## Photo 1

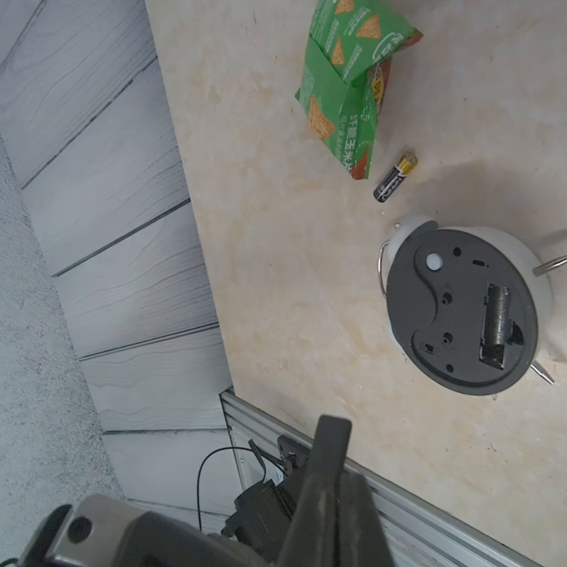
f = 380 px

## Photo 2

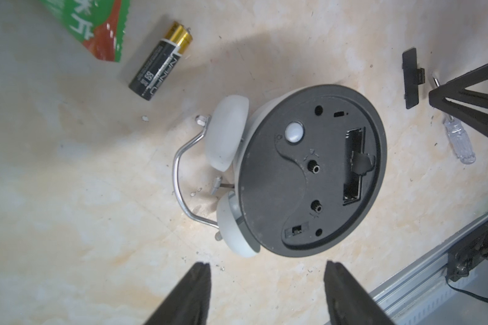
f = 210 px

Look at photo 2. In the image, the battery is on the left.
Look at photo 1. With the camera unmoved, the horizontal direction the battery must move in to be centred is left.
